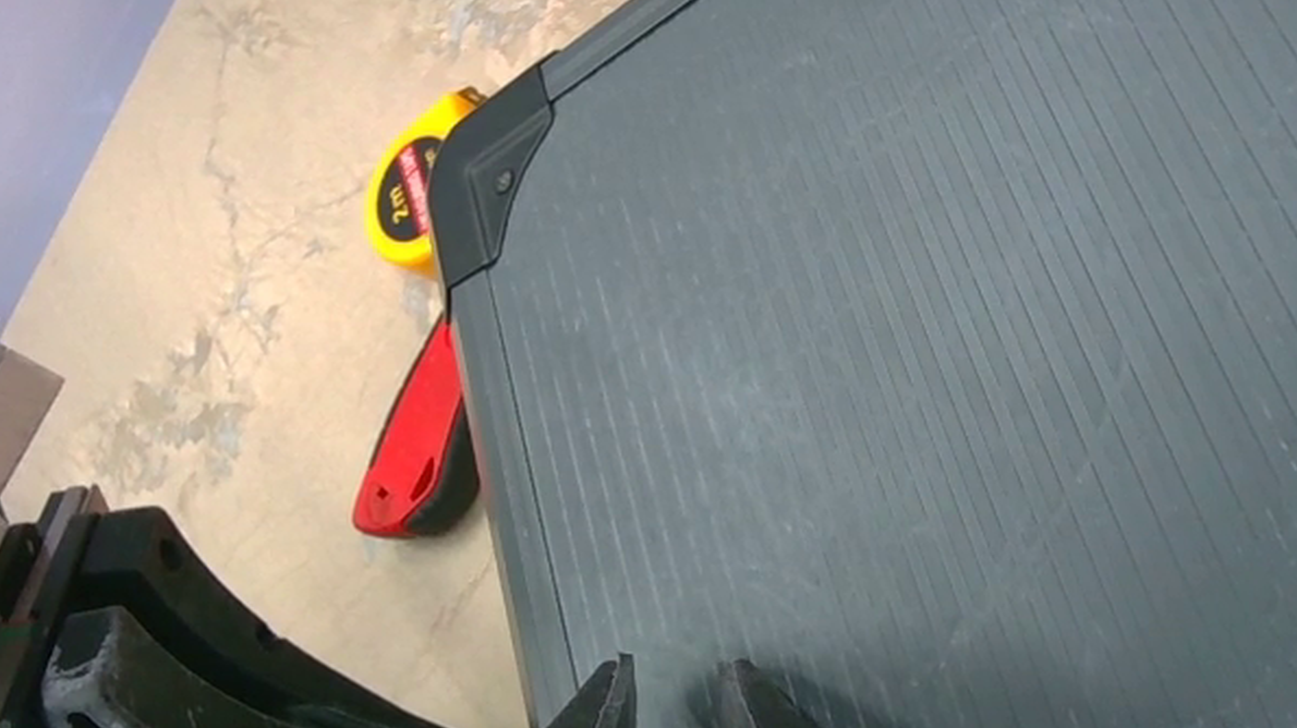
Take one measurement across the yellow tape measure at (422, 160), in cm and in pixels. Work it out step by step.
Physical size ≈ 6.1 cm
Endpoints: (395, 264), (437, 103)
Apparent size = sqrt((437 - 395)^2 + (264 - 103)^2) = 166 px
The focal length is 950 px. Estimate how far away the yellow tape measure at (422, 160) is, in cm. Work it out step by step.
Distance from the camera = focal length * physical size / apparent size = 950 * 6.1 / 166 = 34.9 cm
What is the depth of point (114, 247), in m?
0.49
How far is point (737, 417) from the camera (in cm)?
16.0
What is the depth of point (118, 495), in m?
0.45
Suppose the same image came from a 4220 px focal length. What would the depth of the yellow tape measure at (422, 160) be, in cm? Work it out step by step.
Distance from the camera = focal length * physical size / apparent size = 4220 * 6.1 / 166 = 155.1 cm
